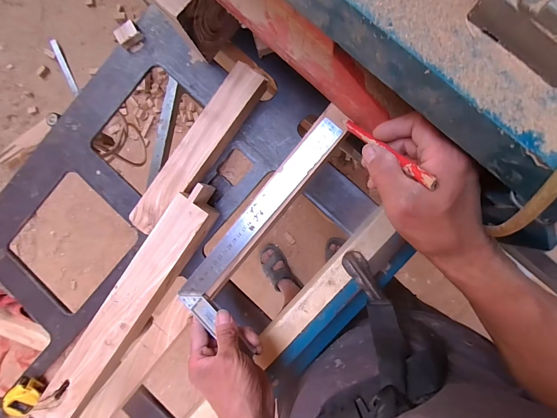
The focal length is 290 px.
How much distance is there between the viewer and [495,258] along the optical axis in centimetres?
22.8

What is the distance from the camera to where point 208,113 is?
0.451 metres

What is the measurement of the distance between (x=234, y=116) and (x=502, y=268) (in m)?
0.382

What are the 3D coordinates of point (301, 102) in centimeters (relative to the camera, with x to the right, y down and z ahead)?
(3.7, -17.3, 47.2)

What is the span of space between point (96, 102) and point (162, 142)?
25.6 cm

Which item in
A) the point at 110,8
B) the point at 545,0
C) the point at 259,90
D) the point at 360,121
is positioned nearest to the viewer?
the point at 545,0

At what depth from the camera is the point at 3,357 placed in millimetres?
1575

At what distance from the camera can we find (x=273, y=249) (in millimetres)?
1253

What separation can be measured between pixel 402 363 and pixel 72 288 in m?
1.658

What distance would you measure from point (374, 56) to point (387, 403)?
0.275 m

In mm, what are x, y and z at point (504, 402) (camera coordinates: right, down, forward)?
(163, 140, 210)

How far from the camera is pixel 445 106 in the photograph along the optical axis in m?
0.178

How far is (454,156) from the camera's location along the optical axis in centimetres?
21.3

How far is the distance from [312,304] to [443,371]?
0.584ft

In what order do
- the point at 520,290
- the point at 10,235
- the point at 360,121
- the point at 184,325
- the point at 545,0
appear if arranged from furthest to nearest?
the point at 10,235
the point at 184,325
the point at 360,121
the point at 520,290
the point at 545,0

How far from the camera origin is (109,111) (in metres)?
0.508

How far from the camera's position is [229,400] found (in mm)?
301

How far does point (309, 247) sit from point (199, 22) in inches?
39.96

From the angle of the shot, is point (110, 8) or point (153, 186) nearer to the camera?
point (153, 186)

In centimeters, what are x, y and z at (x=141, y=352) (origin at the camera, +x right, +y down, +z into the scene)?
(-19.7, 20.5, 41.6)

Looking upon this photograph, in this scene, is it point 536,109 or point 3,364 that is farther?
point 3,364

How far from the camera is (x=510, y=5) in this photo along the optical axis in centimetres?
13.6

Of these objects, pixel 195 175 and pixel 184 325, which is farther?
pixel 195 175
